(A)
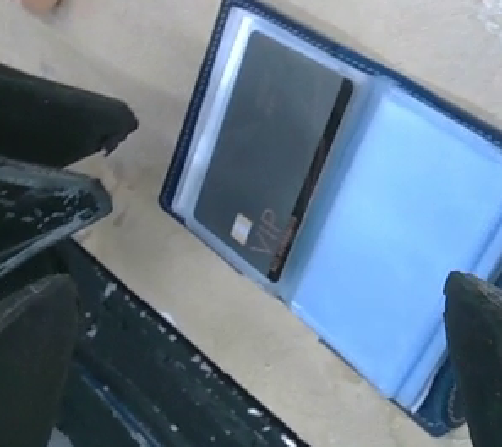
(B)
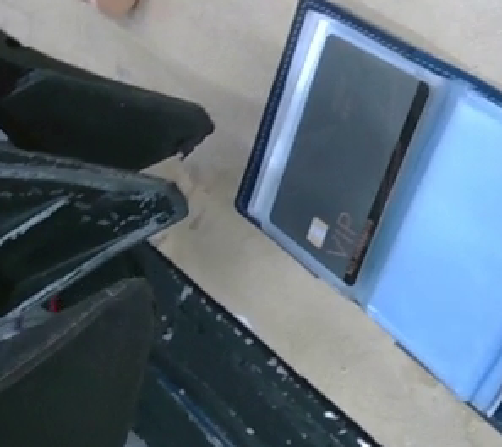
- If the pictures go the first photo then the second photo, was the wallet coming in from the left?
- Yes.
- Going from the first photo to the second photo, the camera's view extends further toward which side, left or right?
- Left.
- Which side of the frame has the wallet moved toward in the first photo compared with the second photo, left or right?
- Left.
